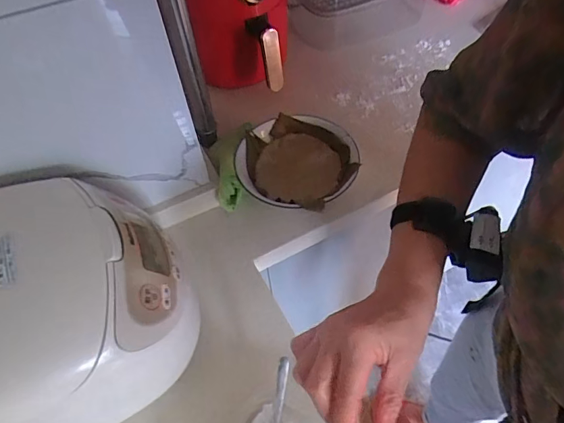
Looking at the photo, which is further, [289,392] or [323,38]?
[323,38]

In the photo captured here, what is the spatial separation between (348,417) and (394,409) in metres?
0.036

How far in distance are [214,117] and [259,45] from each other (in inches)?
6.06

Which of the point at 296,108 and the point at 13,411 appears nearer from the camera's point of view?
the point at 13,411

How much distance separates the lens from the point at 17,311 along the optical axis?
0.374 m

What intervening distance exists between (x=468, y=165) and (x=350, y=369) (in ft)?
0.777

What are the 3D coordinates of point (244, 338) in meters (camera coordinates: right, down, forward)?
(-0.051, 0.173, 0.574)

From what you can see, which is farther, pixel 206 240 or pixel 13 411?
pixel 206 240

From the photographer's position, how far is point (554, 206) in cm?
27.6

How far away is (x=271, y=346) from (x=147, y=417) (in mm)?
170

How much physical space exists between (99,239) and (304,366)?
238 millimetres

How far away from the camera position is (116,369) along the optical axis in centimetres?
39.2

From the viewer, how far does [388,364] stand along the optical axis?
1.048 ft

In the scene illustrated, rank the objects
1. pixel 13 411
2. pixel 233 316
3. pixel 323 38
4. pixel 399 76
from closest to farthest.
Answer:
pixel 13 411
pixel 233 316
pixel 399 76
pixel 323 38

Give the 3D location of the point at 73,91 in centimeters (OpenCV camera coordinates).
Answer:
(-24.4, -14.1, 50.5)

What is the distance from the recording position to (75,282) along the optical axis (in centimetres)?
40.0

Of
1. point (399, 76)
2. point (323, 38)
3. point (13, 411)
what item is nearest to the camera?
point (13, 411)

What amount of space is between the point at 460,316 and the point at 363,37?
62.5cm

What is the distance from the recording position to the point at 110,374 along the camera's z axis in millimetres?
390

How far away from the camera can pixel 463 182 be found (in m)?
0.418

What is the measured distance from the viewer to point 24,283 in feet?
1.265

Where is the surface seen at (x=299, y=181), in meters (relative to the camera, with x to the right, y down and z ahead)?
(0.029, -0.049, 0.693)

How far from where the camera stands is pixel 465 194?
416mm
